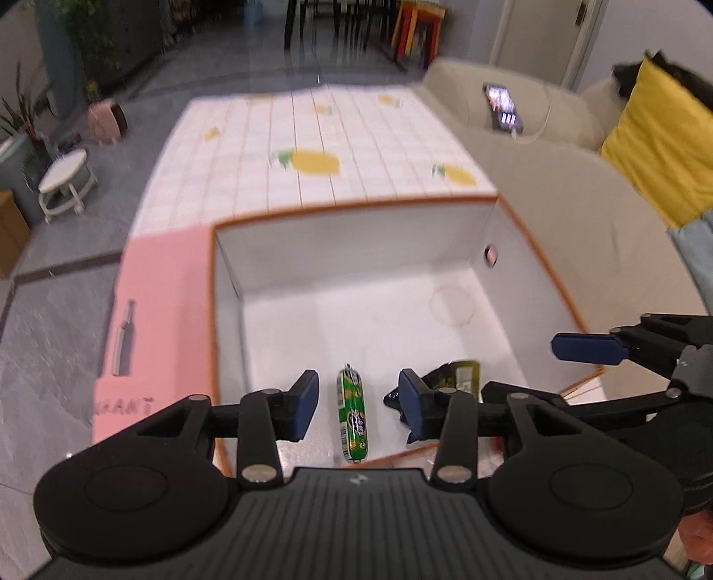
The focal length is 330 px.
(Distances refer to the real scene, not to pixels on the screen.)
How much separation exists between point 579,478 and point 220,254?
0.998 ft

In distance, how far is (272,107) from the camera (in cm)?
64.2

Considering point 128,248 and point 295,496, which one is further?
point 128,248

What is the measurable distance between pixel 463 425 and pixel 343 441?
0.726 ft

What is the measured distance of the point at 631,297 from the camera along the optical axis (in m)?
0.42

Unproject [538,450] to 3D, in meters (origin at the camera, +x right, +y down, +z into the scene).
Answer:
(0.041, 0.034, 0.062)

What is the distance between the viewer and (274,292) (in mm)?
365

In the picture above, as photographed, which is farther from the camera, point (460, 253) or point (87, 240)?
point (87, 240)

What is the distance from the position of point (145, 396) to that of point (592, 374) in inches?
16.52

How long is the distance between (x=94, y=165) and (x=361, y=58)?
82.93 inches

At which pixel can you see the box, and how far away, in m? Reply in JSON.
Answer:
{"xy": [525, 250], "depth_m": 0.303}

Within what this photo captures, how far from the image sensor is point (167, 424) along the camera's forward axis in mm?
79

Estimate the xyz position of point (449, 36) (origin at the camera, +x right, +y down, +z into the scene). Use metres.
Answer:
(0.686, -1.973, 1.863)

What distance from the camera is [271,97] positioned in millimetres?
678

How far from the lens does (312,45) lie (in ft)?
7.72

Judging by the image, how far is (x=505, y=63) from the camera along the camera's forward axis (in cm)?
181.7

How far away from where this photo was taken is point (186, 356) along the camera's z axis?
313 millimetres

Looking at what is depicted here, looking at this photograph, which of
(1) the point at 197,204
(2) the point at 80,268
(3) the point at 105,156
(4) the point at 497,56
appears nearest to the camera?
(1) the point at 197,204
